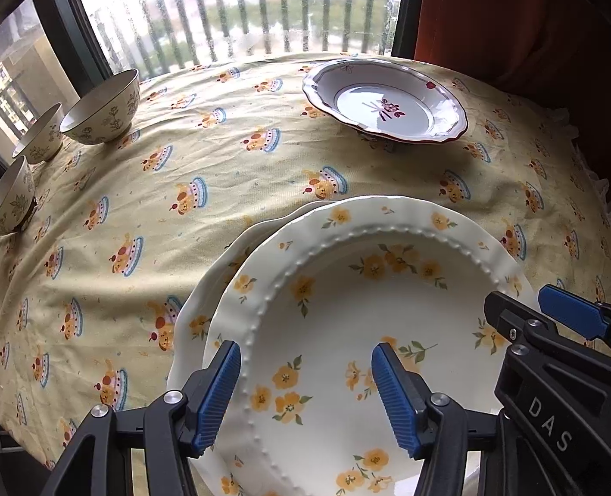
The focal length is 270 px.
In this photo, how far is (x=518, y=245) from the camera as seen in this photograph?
19.3 centimetres

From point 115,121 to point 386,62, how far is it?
345mm

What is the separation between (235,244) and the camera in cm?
15.4

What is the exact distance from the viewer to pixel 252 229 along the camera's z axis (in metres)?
0.16

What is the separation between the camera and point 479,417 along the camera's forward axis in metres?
0.06

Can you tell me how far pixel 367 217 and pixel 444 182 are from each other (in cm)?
12.0

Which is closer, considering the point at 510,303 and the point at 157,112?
the point at 510,303

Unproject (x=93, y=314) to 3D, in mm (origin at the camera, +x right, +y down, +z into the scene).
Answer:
(-185, 51, 171)

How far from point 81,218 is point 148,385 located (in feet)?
0.66

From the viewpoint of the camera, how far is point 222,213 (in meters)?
0.21

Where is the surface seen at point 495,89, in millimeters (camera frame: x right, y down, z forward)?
(331, -294, 315)

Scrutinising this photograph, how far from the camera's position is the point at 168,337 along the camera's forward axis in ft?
0.54

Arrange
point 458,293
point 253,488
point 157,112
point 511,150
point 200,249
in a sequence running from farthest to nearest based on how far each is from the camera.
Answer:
point 157,112 → point 511,150 → point 200,249 → point 458,293 → point 253,488

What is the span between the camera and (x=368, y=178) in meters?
0.22

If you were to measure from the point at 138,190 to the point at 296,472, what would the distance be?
275 mm

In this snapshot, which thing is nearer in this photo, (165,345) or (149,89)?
(165,345)

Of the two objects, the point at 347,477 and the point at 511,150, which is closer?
the point at 347,477

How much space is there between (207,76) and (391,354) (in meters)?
0.43

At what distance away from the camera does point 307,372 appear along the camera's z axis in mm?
139

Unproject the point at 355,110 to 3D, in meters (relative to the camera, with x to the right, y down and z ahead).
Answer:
(0.054, -0.152, 0.260)

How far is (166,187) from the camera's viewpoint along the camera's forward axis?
0.742 feet

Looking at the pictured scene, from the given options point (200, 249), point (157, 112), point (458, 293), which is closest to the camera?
point (458, 293)

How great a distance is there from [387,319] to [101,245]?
25.8 centimetres
